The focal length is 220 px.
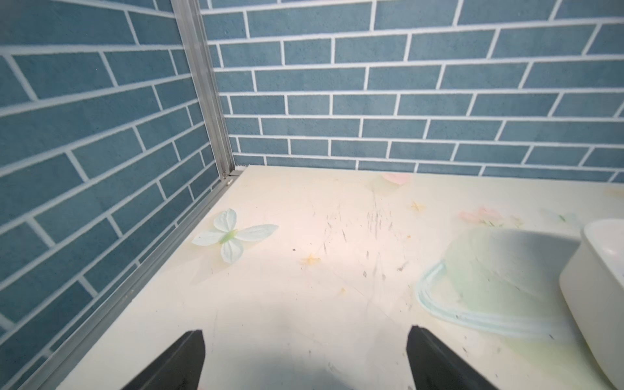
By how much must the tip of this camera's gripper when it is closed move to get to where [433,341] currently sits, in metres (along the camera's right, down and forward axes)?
(0.047, -0.005, -0.015)

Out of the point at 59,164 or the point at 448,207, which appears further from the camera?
the point at 448,207

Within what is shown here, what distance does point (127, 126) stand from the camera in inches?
12.30

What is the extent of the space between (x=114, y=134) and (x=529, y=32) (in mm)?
605

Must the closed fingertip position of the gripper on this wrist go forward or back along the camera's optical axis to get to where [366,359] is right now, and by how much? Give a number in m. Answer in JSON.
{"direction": "forward", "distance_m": 0.086}

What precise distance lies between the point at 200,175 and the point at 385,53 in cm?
40.0

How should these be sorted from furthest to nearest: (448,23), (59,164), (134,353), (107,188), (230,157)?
(230,157), (448,23), (107,188), (59,164), (134,353)

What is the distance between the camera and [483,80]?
35.8cm

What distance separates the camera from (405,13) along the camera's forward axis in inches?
12.79

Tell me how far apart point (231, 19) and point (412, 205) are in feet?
1.373

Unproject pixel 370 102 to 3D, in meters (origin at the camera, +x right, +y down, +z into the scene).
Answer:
(0.118, -0.180, 0.396)

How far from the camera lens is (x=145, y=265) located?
26.9 centimetres

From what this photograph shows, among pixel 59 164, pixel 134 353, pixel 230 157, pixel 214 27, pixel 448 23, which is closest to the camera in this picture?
pixel 134 353

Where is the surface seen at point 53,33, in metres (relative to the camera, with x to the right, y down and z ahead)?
(-0.266, -0.175, 0.232)

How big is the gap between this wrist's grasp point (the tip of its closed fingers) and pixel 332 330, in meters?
0.121

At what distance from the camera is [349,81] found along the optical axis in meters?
0.383

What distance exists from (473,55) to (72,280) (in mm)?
625

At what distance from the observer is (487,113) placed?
1.273 ft

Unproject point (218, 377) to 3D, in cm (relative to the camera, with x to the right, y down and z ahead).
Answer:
(-6.9, 12.6, 17.5)

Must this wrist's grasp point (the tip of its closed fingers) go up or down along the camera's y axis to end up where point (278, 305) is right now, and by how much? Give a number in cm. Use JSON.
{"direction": "down", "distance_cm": 4.1}

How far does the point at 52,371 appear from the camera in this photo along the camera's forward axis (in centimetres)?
18.7

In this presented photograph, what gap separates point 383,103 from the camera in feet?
1.293

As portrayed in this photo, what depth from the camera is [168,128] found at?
0.377 m

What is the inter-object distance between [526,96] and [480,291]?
34.8 cm

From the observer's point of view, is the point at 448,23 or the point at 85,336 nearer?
the point at 85,336
